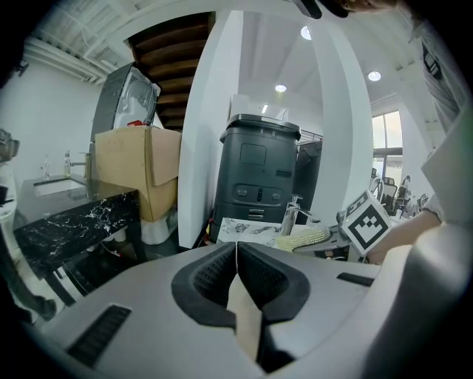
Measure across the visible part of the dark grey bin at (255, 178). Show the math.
Physical span ~ 54.3 cm
Opposite edges: (218, 175), (294, 184)
Span in the image = sqrt((294 - 218)**2 + (184 - 175)**2) = 77 px
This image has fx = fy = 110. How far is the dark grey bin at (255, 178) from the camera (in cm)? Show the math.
Depth = focal length * physical span / span in the image = 110 * 54.3 / 77 = 77.6 cm
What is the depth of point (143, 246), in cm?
49.0
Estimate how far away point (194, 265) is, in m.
0.060
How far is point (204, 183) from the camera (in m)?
0.888
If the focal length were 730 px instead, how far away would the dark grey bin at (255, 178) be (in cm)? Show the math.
Depth = focal length * physical span / span in the image = 730 * 54.3 / 77 = 514.8 cm
